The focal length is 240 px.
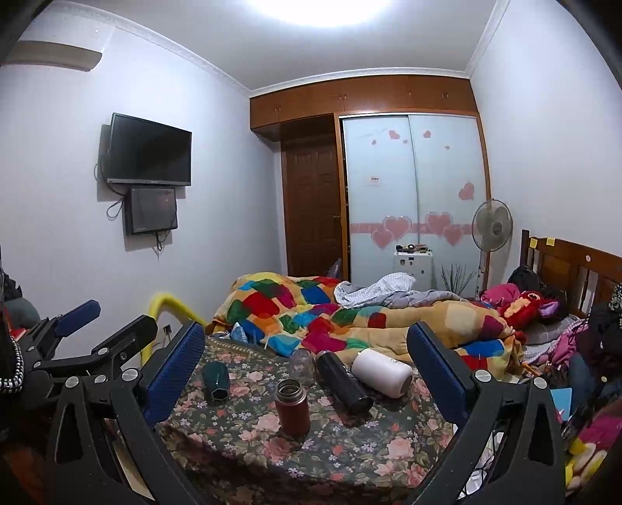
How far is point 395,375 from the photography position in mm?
432

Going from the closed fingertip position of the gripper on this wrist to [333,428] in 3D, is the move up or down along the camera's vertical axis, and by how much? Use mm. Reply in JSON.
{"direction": "down", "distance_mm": 308}

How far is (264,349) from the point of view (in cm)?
83.7

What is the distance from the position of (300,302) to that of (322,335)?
14.77 inches

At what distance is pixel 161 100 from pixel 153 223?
952 mm

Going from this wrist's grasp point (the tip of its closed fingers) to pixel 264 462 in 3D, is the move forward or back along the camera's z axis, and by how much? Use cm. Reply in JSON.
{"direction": "forward", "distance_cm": 18.5}

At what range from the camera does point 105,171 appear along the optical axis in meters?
0.918

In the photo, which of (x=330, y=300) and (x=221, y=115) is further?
(x=221, y=115)

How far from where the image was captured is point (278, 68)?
187.6 cm

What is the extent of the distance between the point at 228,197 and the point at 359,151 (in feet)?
4.499

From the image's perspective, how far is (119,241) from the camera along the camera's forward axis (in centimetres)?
111.7

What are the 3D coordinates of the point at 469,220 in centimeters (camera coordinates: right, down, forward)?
(162.0, -35.7, 192.0)

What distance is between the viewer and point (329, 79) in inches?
81.41

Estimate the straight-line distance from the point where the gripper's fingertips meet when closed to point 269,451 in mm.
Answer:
397

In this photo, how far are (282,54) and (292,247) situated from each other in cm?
239.3

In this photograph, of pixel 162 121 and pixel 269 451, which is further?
pixel 162 121

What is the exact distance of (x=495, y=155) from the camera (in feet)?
5.063

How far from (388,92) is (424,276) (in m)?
1.863

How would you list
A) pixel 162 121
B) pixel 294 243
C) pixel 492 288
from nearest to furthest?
1. pixel 492 288
2. pixel 162 121
3. pixel 294 243

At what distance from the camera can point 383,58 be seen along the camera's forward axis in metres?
1.633

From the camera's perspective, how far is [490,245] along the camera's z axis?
1479mm

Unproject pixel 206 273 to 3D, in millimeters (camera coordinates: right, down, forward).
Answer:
(-812, 139, 1902)

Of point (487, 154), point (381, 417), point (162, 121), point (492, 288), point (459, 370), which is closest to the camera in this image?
point (459, 370)

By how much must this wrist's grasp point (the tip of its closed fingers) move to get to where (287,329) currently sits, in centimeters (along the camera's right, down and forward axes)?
(-7.2, 28.4, 90.1)

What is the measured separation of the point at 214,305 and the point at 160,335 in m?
0.634

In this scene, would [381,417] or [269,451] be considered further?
[381,417]

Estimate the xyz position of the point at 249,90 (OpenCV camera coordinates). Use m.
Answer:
(-0.634, -1.977, 2.309)
